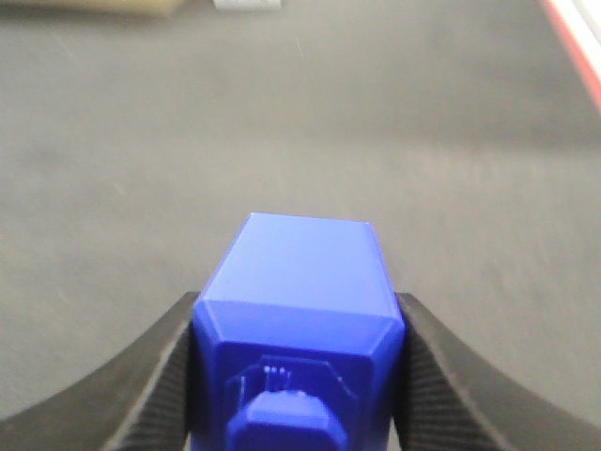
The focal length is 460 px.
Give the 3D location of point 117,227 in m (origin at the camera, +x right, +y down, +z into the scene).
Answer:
(-0.198, 0.019, 0.507)

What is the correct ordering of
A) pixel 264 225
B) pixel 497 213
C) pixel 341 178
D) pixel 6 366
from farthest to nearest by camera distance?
pixel 341 178
pixel 497 213
pixel 6 366
pixel 264 225

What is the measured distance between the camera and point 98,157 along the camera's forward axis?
602 mm

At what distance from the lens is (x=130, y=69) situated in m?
0.775

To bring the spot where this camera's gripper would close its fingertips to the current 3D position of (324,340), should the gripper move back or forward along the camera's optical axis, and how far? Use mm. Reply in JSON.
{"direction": "back", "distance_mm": 29}

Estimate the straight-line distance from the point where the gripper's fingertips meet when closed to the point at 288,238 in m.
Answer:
0.029

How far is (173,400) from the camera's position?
9.2 centimetres

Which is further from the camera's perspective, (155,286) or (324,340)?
(155,286)

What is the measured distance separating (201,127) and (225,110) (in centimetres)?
5.2

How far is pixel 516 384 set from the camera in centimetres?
7.7

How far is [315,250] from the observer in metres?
0.131

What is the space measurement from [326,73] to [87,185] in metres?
0.402

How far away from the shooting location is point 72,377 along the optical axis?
0.384 meters

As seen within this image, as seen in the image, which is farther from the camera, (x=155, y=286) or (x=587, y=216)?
(x=587, y=216)

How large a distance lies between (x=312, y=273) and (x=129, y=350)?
0.151 feet

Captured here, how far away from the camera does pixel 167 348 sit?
9.1 cm

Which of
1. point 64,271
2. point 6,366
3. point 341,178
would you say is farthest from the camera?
point 341,178

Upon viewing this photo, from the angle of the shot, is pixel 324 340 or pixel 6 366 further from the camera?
pixel 6 366

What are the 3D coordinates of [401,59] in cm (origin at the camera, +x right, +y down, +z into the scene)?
(16.9, -25.2, 78.0)

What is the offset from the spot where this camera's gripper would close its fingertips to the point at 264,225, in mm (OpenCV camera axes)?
(-12, -25, 30)

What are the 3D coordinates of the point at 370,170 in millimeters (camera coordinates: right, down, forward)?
(86, -49, 570)

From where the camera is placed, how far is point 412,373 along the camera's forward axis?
99 mm

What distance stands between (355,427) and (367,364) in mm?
13

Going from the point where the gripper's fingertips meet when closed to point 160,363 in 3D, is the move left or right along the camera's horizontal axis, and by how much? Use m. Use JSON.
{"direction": "left", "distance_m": 0.026}

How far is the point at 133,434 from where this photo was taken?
0.236 feet

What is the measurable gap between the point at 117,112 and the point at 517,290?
572mm

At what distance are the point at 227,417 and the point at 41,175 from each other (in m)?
0.579
